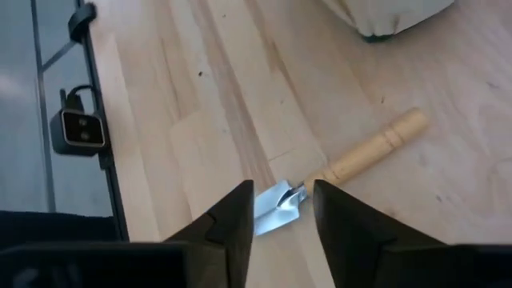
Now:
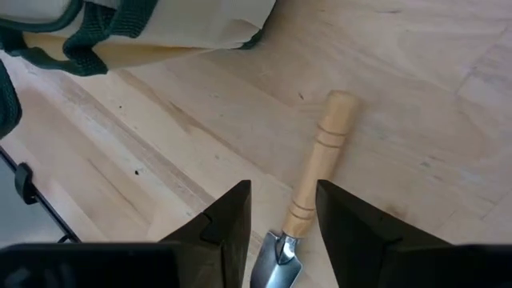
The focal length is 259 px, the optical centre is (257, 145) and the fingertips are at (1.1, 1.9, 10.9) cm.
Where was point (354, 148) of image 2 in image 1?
[396, 159]
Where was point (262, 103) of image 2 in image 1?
[348, 87]
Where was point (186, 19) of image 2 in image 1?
out of view
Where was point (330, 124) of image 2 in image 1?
[401, 128]
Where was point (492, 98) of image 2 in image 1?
out of view
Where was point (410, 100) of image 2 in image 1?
[459, 149]
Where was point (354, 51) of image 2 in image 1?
[444, 93]
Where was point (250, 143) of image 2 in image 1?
[317, 109]
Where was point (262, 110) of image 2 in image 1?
[345, 91]
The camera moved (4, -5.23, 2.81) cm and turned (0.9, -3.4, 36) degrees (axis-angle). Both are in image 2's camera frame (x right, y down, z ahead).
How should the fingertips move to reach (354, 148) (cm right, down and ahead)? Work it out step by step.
Same point in image 1: (396, 159)
Lens distortion: small
Without the rotation = (396, 159) rotated by (-0.9, 3.4, -36) degrees = (397, 71)
Parallax in y = 71 - 148 = -77 px
Pixels from centre = 71 - 145 = -74 px
Depth = (focal length · move down - pixels from centre · move ahead) / parallax = (259 · (-5.23) - (-74) · 2.81) / (-77) = (-1354.57 - (-207.94)) / (-77) = -1146.63 / (-77) = 14.9 cm
Right of the camera = (x - centre x) · depth / focal length = (354 - 257) · 14.9 / 259 = 5.6 cm
Down from the camera = (y - centre y) · depth / focal length = (148 - 145) · 14.9 / 259 = 0.2 cm
From the fingertips = (right, down, depth) - fingertips = (5.6, 0.2, 14.9) - (1.1, 1.9, 10.9) = (4.5, -1.7, 4.0) cm
Is that point where the fingertips would close? no
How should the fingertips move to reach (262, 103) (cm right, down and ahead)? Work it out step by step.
Same point in image 1: (348, 87)
Lens distortion: small
Without the rotation = (348, 87) rotated by (-0.9, 3.4, -36) degrees = (313, 42)
Parallax in y = 42 - 103 = -61 px
Pixels from centre = 42 - 145 = -103 px
Depth = (focal length · move down - pixels from centre · move ahead) / parallax = (259 · (-5.23) - (-103) · 2.81) / (-61) = (-1354.57 - (-289.43)) / (-61) = -1065.14 / (-61) = 17.5 cm
Right of the camera = (x - centre x) · depth / focal length = (262 - 257) · 17.5 / 259 = 0.3 cm
Down from the camera = (y - centre y) · depth / focal length = (103 - 145) · 17.5 / 259 = -2.8 cm
From the fingertips = (right, down, depth) - fingertips = (0.3, -2.8, 17.5) - (1.1, 1.9, 10.9) = (-0.8, -4.7, 6.6) cm
Is that point where the fingertips would close? no
